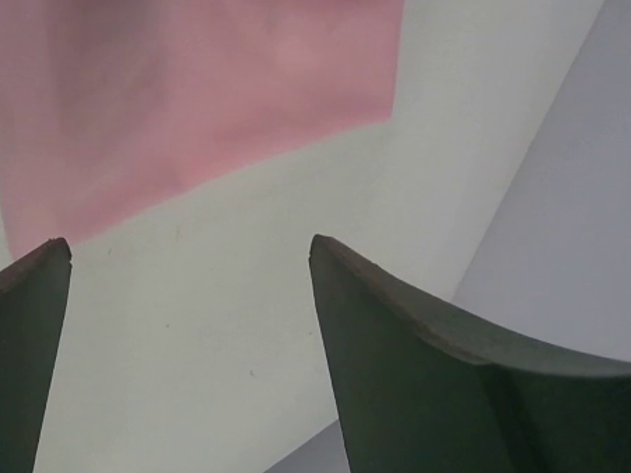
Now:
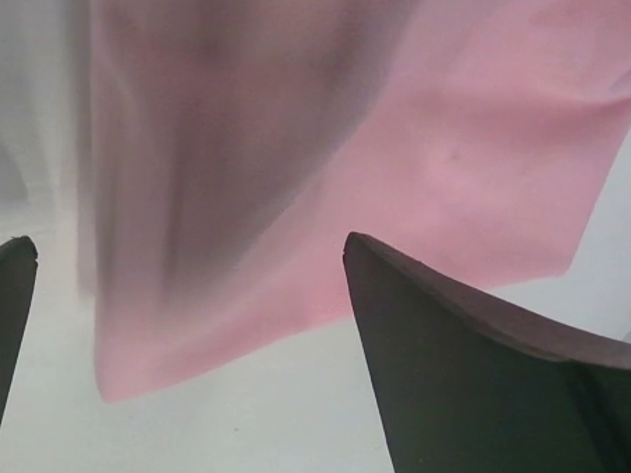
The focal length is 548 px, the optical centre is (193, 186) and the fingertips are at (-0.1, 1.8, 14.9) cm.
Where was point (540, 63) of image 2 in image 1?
out of view
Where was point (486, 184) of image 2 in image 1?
[302, 46]
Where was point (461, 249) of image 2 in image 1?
[296, 106]
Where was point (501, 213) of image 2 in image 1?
[322, 70]
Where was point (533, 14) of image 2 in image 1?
out of view
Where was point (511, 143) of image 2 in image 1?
[314, 9]
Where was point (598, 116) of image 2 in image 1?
out of view
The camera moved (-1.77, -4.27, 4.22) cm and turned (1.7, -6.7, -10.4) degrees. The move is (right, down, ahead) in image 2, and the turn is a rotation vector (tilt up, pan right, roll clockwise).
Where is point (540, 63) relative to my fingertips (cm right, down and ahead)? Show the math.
Match in image 1: out of view, so can't triangulate
Depth by eye ≈ 17.6 cm
Right of the camera ≈ 11.3 cm
Down from the camera ≈ -4.0 cm
Offset = (right, down, depth) − fingertips = (11.3, -4.0, 17.6) − (-0.1, 1.8, 14.9) = (11.4, -5.8, 2.7) cm
Is that point where the fingertips would close? no
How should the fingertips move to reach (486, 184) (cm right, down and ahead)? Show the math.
Match in image 1: (302, 46)
Lens distortion: small
Corrected for the turn = (302, 46) rotated by (-1.7, 6.7, 10.4) degrees = (392, 87)
Shift in y = 87 − 184 = -97 px
Pixels from centre = 87 − 186 = -99 px
Depth = (focal length × move down − pixels from centre × move ahead) ÷ shift = (548 × (-4.27) − (-99) × 4.22) ÷ (-97) = (-2339.96 − (-417.78)) ÷ (-97) = -1922.18 ÷ (-97) = 19.8 cm
Right of the camera = (x − centre x) × depth ÷ focal length = (486 − 193) × 19.8 ÷ 548 = 10.6 cm
Down from the camera = (y − centre y) × depth ÷ focal length = (184 − 186) × 19.8 ÷ 548 = -0.1 cm
Offset = (right, down, depth) − fingertips = (10.6, -0.1, 19.8) − (-0.1, 1.8, 14.9) = (10.7, -1.9, 4.9) cm
Is that point where the fingertips would close? no
